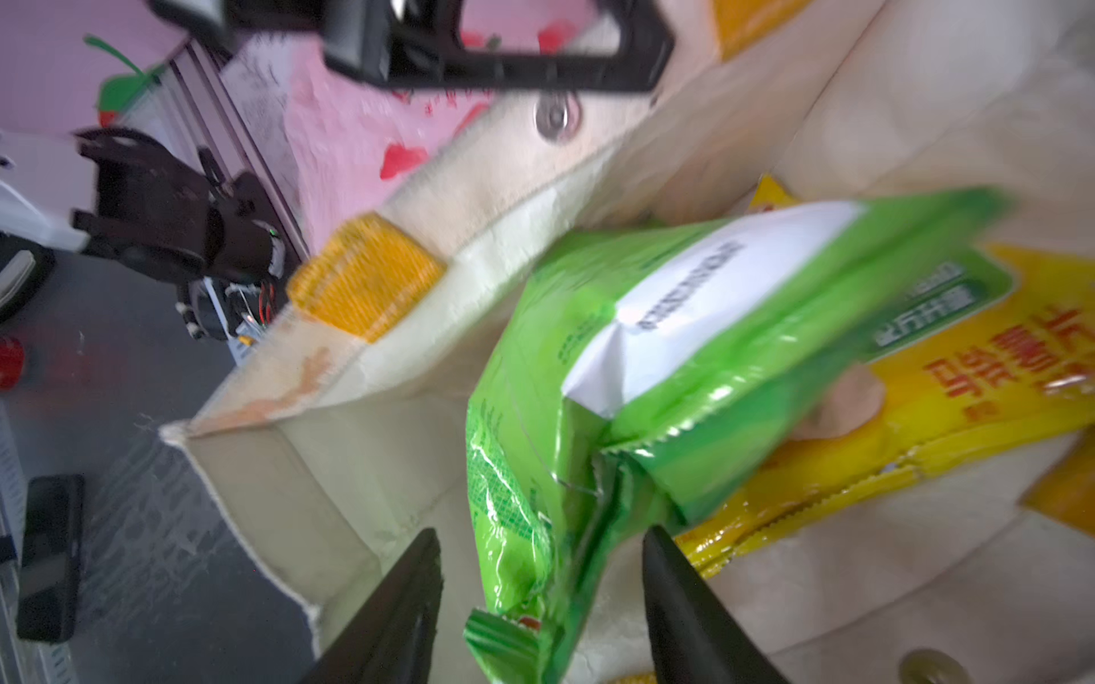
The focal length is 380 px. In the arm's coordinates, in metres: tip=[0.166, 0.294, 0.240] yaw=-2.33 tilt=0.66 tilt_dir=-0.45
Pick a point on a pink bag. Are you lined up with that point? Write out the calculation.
Pink bag: at (363, 134)
Where the gripper would land if lowered vertically: (536, 552)
Error right in the picture: about -0.237 m
Error up in the picture: about 0.291 m
Picture right, in the arm's axes = (cos(yaw), sin(yaw)) = (cos(-2.33), sin(-2.33)) = (-0.688, -0.725)
Picture up, in the arm's axes = (-sin(yaw), cos(yaw)) = (0.725, -0.688)
Move = error right * picture right + error up * picture up = -0.237 * (-0.688, -0.725) + 0.291 * (0.725, -0.688) = (0.374, -0.028) m
New position = tip + move = (0.166, 0.294) + (0.374, -0.028) = (0.540, 0.266) m
Length of the move = sqrt(0.374^2 + (-0.028)^2) = 0.375 m
Lined up (within 0.02 m)? 0.375 >= 0.02, so no
